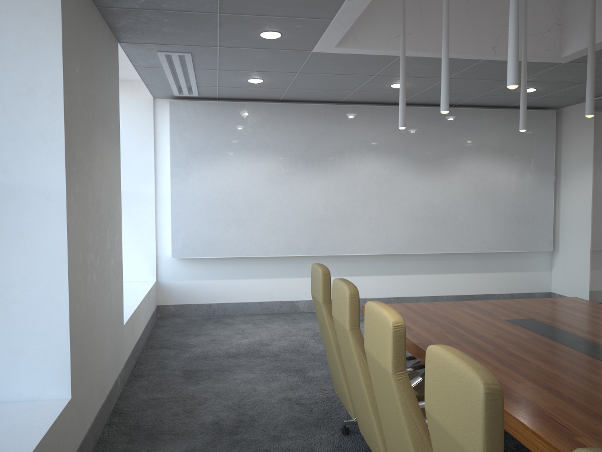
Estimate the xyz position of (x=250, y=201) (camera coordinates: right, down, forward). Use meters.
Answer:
(-0.81, -0.39, 8.37)

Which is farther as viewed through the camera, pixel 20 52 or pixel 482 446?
pixel 20 52

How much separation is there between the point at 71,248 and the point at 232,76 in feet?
13.0

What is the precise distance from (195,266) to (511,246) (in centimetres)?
546

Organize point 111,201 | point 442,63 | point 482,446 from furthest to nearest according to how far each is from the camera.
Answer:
point 111,201, point 442,63, point 482,446

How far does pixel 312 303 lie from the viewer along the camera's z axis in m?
8.82

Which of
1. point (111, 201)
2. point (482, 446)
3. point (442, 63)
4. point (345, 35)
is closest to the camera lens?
point (482, 446)

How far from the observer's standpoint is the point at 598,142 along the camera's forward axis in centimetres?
828

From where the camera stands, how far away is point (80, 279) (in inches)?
147

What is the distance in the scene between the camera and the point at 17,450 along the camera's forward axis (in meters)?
2.75

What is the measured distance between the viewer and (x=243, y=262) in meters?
8.61

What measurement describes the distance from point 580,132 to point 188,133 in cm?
647

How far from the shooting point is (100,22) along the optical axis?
14.6ft

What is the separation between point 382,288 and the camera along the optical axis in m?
9.01

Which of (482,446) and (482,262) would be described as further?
(482,262)

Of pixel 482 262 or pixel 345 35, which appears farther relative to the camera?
pixel 482 262

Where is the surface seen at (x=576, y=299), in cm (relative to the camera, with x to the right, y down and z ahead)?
(279, 75, 527)

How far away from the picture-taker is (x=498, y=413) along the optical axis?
60.6 inches

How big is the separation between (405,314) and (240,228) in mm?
4263

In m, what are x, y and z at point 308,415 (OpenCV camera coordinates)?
(0.07, 1.68, 4.64)

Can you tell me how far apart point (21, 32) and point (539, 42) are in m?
5.15

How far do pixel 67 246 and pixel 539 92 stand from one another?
710 cm

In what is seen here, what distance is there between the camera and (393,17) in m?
5.52
